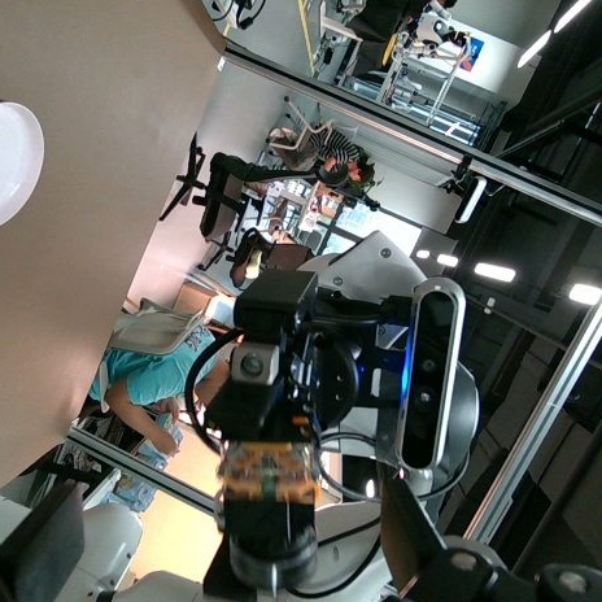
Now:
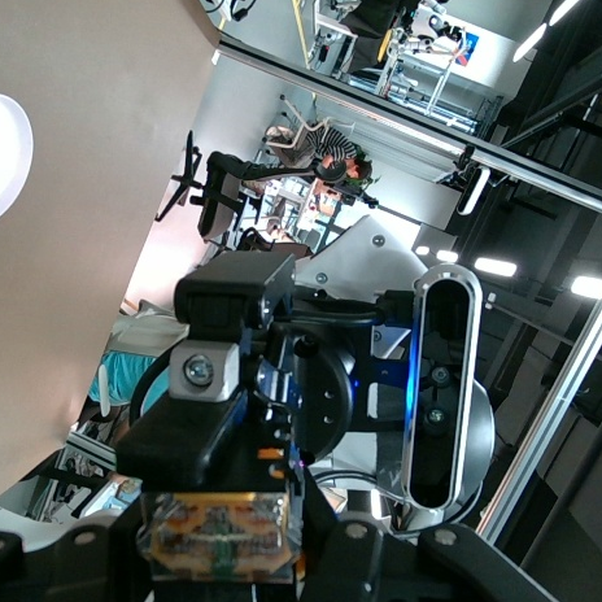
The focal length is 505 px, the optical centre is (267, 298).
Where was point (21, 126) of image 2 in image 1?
[33, 133]
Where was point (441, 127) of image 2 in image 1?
[440, 137]
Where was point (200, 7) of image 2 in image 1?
[207, 15]
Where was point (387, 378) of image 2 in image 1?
moved
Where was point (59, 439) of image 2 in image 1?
[60, 433]
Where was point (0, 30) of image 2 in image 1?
[16, 42]
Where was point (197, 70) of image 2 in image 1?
[203, 77]
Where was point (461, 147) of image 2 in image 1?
[459, 157]
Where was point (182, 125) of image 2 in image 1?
[187, 129]
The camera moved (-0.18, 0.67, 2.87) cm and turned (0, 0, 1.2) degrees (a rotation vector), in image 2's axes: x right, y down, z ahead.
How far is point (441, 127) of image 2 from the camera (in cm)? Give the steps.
Same point in image 1: (440, 137)
Lens distortion: small
Corrected for the turn = (440, 137) rotated by (0, 0, -1.2) degrees = (437, 133)
Disparity in y = 133 - 127 = 6 px, too small to triangulate
Depth by eye ≈ 115.9 cm
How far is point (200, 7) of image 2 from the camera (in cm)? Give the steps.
Same point in image 1: (207, 15)
Lens distortion: small
Corrected for the turn = (207, 15) rotated by (0, 0, -1.2) degrees = (201, 16)
Disparity in y = 16 - 7 = 9 px, too small to triangulate
Depth by eye ≈ 107.4 cm
